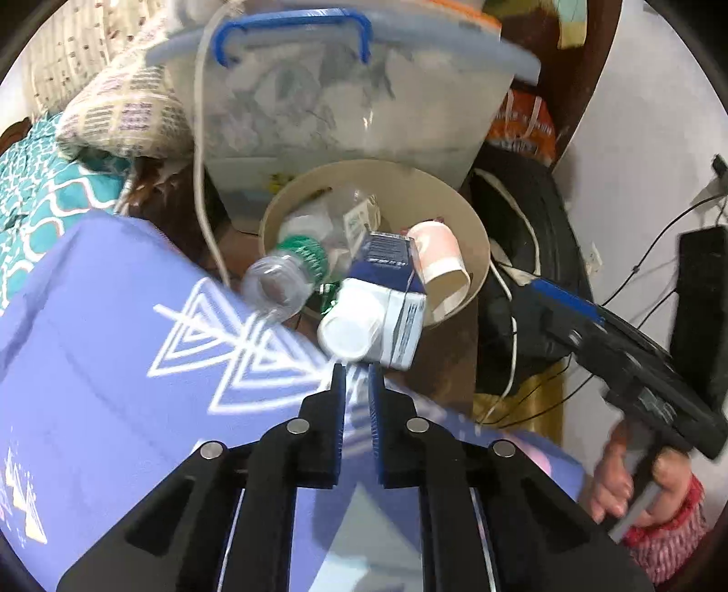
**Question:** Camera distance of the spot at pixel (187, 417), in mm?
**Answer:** 146

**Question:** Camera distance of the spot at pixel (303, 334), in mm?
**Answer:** 188

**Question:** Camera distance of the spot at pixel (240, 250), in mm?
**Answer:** 481

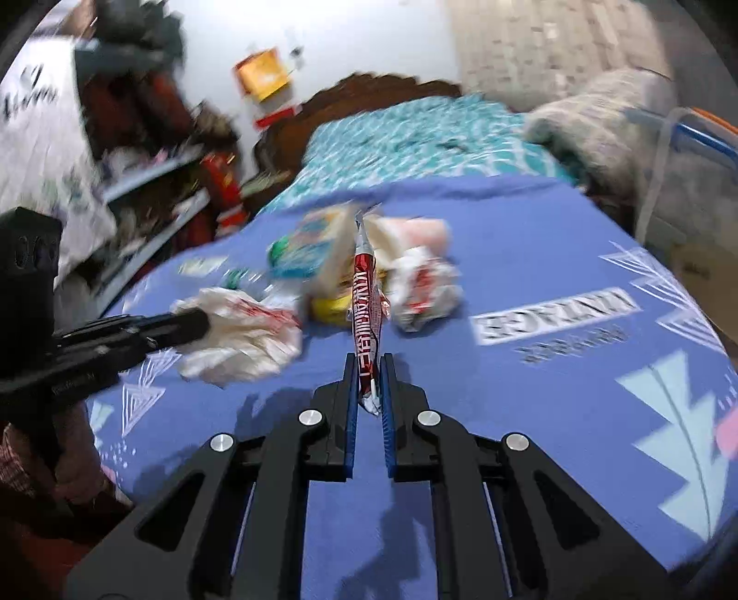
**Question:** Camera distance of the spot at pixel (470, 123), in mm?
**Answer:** 1386

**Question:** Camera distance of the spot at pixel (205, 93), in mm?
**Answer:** 1666

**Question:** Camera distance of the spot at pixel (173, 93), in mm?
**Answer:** 1224

